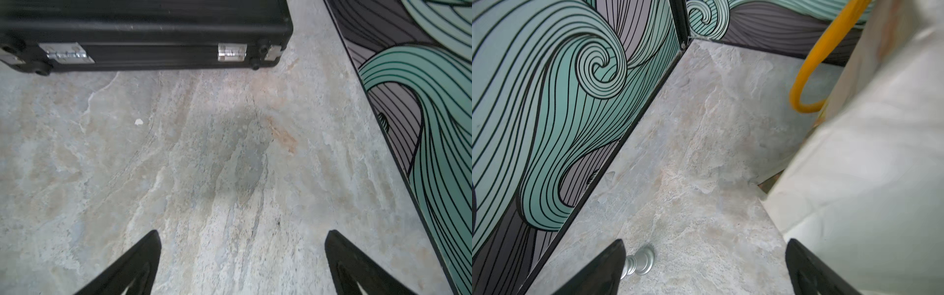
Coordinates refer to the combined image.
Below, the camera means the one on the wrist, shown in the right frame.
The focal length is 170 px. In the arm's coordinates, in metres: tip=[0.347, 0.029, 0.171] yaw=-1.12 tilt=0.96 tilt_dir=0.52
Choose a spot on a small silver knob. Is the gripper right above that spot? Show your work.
Small silver knob: pixel (641, 260)
Where the gripper would land: (716, 244)
Gap right in the picture ≈ -0.109 m
Gap up in the picture ≈ -0.018 m
Picture right, in the arm's axes = (cos(yaw), sin(yaw)) = (cos(-1.12), sin(-1.12)) = (0.436, -0.900)
Picture up, in the arm's axes = (-sin(yaw), cos(yaw)) = (0.900, 0.436)
Move = gap right · picture right + gap up · picture up = -0.109 · (0.436, -0.900) + (-0.018) · (0.900, 0.436) = (-0.064, 0.090) m
Goal = tip + move = (0.347, 0.029) + (-0.064, 0.090) = (0.283, 0.119) m
Length of the move = √((-0.064)² + 0.090²) = 0.110 m
Lined up (within 0.02 m)? 0.110 ≥ 0.02, so no
